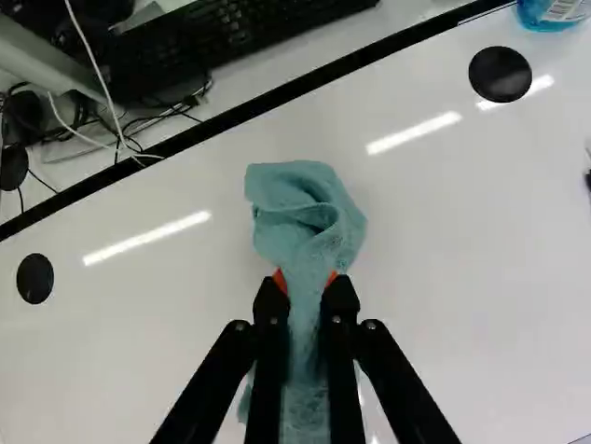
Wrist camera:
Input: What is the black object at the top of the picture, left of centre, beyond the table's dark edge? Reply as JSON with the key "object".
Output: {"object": "keyboard"}
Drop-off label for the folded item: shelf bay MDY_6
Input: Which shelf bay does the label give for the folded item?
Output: Shelf bay MDY_6
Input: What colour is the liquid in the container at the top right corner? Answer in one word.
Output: Blue
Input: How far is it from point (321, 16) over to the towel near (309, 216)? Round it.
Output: about 36 cm
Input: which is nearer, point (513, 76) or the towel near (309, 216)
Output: the towel near (309, 216)
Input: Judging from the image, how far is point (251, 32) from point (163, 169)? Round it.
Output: about 25 cm
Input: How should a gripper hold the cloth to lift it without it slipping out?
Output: Pinch a thick fold firmly, then lift slowly.
